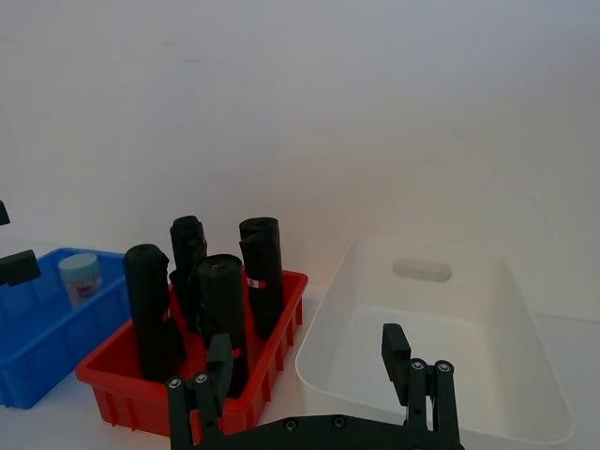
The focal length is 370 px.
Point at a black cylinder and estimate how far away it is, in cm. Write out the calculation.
Position in the image: (219, 271)
Edges: (204, 327), (244, 325)
Size in the image = √((244 − 204)² + (327 − 325)²) = 40 px
Actual size ≈ 3.7 cm
Depth = focal length × actual size ÷ size in the image = 370 × 3.7 ÷ 40 = 34.2 cm
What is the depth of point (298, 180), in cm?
56.9
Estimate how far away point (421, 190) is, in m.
0.522
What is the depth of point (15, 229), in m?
0.794
